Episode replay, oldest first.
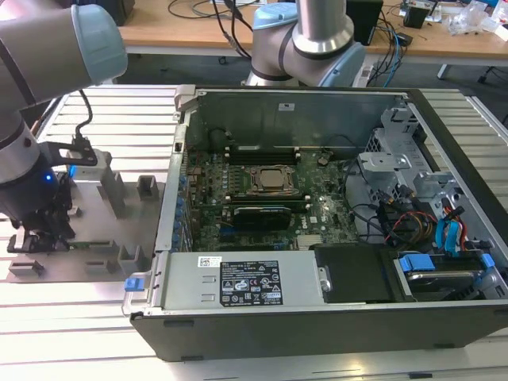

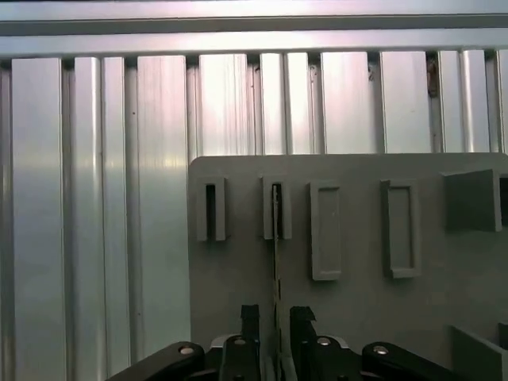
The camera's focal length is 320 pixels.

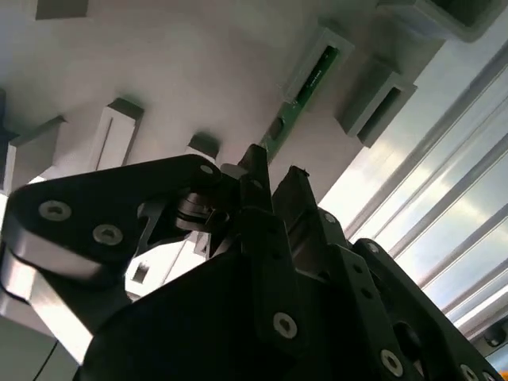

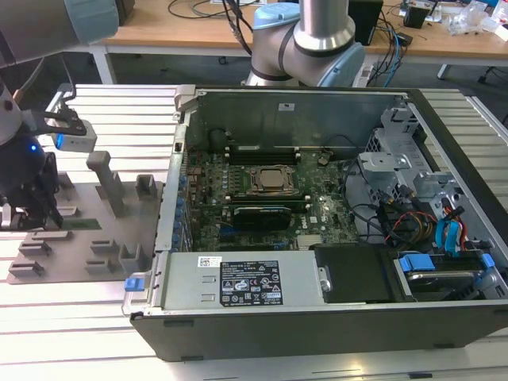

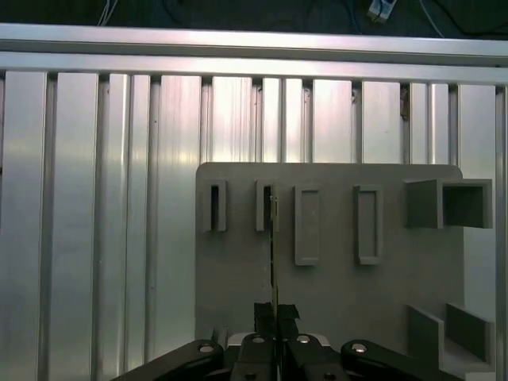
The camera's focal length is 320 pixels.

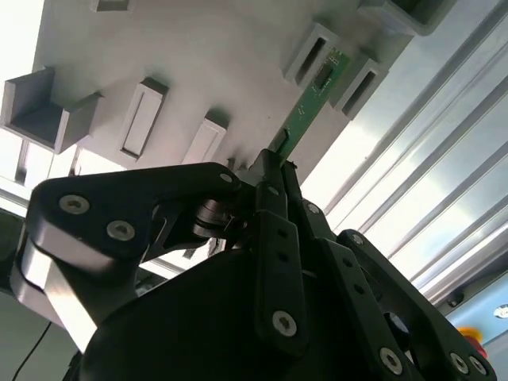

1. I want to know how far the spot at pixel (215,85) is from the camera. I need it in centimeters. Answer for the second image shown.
Maybe 20.3 cm.
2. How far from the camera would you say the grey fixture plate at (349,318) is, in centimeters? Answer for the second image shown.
That's 19.2 cm.
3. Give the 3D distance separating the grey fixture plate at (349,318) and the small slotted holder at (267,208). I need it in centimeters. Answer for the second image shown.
Roughly 8.6 cm.
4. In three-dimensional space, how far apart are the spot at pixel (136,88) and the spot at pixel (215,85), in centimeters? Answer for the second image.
Roughly 5.2 cm.
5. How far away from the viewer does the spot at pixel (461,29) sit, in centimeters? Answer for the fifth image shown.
It's 111.0 cm away.
